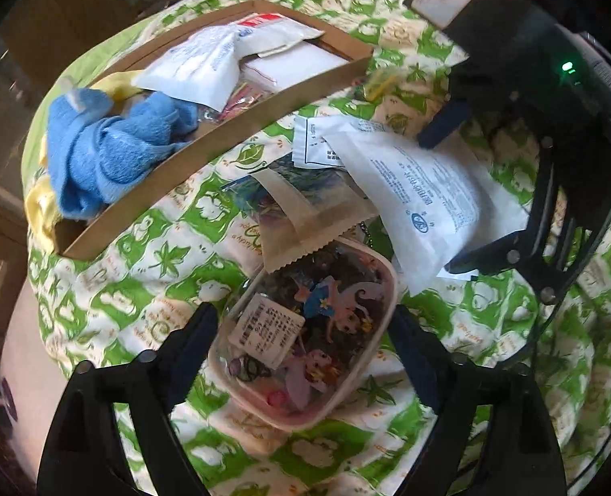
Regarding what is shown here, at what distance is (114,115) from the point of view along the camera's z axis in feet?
0.462

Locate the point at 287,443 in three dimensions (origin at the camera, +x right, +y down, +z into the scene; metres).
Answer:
(-0.009, 0.103, 0.100)

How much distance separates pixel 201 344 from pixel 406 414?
104 millimetres

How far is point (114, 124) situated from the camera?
9.8 cm

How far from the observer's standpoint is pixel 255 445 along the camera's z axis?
101 millimetres

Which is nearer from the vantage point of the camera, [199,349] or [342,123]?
[199,349]

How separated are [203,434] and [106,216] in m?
0.148

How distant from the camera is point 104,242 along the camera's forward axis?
139 millimetres

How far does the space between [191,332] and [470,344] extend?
0.154 m

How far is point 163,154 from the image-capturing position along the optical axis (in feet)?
0.398

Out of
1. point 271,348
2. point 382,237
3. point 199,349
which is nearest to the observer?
point 199,349

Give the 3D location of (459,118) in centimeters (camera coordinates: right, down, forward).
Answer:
(9.7, -8.1, 11.9)

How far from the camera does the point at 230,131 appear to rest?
0.153 metres

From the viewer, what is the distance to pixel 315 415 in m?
0.092

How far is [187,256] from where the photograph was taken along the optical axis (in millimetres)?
141

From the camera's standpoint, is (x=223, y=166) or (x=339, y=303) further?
(x=223, y=166)

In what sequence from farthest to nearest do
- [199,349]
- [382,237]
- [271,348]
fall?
[382,237] > [271,348] > [199,349]

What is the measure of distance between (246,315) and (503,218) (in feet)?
0.603

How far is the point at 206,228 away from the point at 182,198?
0.107 ft

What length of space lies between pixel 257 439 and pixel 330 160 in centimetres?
16.6

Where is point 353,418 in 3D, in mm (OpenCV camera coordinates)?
(24, 85, 101)

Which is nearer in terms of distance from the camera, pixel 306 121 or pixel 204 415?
pixel 204 415

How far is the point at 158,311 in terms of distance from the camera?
0.409 ft
